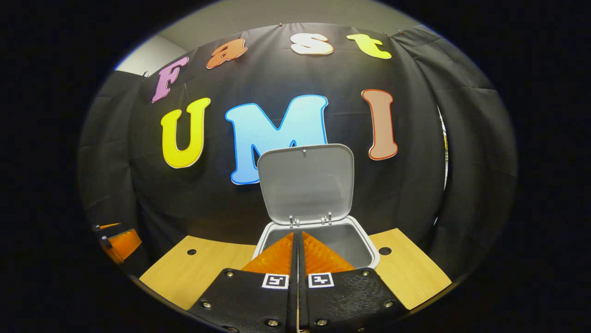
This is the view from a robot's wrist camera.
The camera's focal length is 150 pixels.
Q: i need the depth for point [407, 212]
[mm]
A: 522 millimeters.
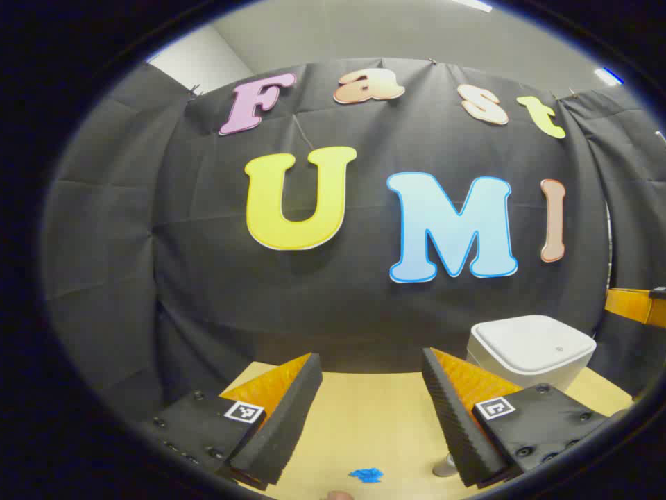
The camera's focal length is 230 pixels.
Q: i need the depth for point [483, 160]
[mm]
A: 517 millimeters.
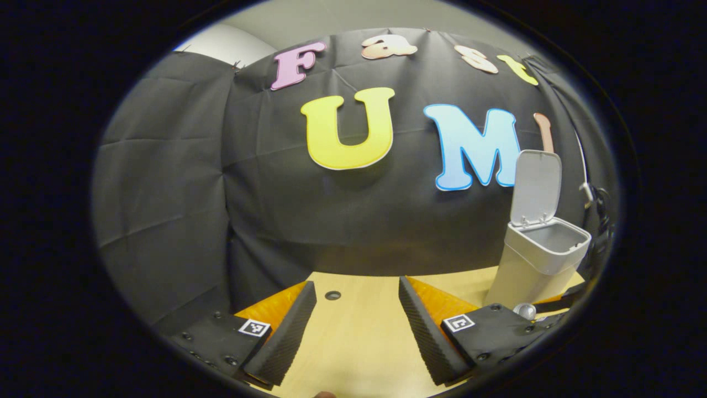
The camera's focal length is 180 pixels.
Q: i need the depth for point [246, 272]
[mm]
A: 704 millimeters.
